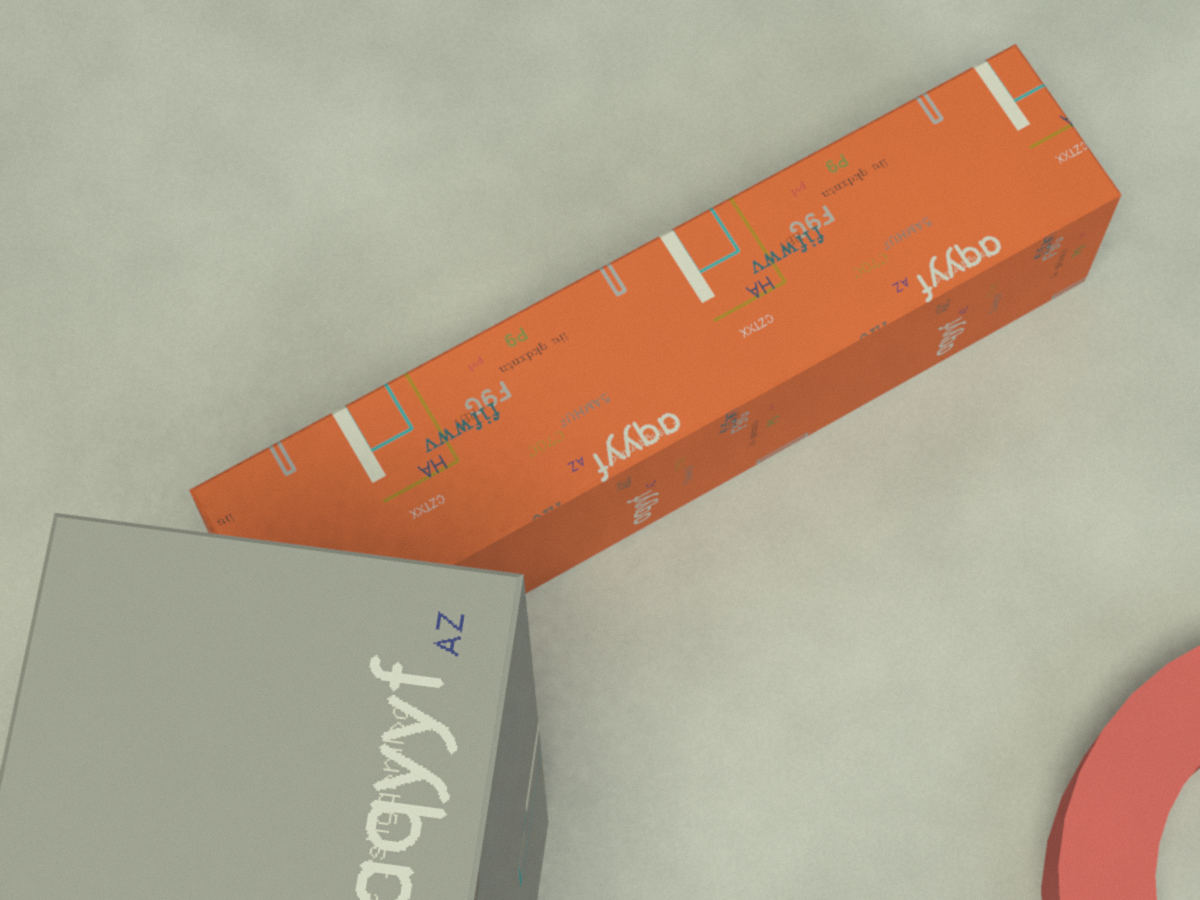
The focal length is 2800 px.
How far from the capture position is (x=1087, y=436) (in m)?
0.615

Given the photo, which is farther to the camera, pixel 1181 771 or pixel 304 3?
pixel 304 3

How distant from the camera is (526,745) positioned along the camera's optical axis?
0.474m

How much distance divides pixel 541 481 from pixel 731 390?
43mm

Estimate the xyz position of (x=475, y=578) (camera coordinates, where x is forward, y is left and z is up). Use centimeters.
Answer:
(41.1, 1.8, -1.9)

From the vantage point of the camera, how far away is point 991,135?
585mm

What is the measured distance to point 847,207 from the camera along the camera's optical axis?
58.0 centimetres

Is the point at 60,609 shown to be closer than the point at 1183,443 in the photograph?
Yes

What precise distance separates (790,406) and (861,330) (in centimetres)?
2.6

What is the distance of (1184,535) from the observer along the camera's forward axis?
60.8cm

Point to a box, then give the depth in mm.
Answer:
[700, 344], 570 mm

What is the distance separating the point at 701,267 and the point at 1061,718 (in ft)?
0.405

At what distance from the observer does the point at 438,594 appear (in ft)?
1.346

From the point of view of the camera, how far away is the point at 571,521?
1.882 feet

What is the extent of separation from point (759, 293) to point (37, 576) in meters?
0.168

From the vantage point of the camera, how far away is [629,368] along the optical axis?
1.864 feet

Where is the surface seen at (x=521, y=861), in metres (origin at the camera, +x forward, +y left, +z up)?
(0.504, 0.014, -0.074)

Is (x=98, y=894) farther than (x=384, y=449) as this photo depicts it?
No
